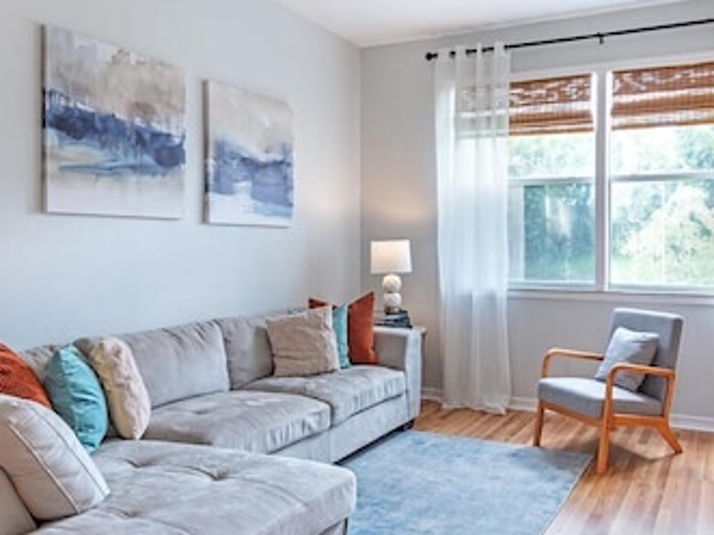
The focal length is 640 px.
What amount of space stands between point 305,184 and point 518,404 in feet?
7.31

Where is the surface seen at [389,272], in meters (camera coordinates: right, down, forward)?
(0.27, 0.03, 4.77)

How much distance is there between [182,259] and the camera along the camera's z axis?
3.90m

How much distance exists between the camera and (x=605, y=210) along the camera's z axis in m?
4.24

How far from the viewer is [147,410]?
9.69 ft

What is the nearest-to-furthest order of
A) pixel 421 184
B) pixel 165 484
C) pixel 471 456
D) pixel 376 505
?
1. pixel 165 484
2. pixel 376 505
3. pixel 471 456
4. pixel 421 184

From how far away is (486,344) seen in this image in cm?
463

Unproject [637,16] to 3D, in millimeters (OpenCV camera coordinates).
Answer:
(1899, -1713, 4010)

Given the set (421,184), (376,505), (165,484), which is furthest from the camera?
(421,184)

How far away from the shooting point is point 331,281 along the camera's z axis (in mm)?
5088

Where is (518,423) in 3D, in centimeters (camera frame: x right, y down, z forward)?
(110, 105, 425)

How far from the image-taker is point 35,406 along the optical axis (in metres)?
2.01

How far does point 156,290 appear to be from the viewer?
3.75 meters

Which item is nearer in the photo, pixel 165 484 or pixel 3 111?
pixel 165 484

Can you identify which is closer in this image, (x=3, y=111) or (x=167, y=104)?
(x=3, y=111)

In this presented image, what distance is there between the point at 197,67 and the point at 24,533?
272cm

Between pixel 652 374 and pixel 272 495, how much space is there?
221 cm

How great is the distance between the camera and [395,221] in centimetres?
514

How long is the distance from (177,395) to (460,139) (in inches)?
102

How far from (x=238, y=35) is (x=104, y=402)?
7.87ft

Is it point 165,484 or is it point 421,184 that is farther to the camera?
point 421,184

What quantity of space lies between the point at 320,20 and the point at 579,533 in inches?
150

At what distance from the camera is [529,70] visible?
447 centimetres
